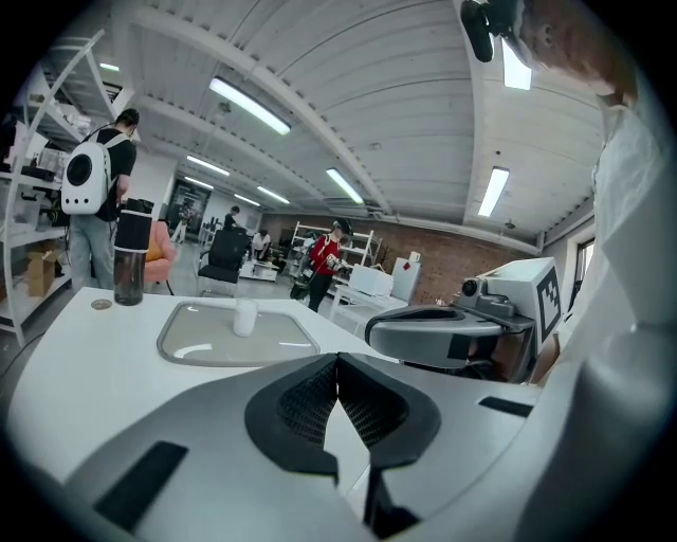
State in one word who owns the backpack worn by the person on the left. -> Unknown
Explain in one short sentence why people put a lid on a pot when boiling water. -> A lid traps heat so the water boils faster.
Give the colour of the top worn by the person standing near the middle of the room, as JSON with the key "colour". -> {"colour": "red"}
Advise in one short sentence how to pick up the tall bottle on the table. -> Grip it firmly around the middle and keep it upright as you lift.
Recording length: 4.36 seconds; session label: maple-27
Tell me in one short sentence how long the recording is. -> The recording is 4.36 seconds long.
I'm trying to tell which is farther from the camera, the point at x=229, y=142 or the cup at pixel x=244, y=317. -> The point at x=229, y=142.
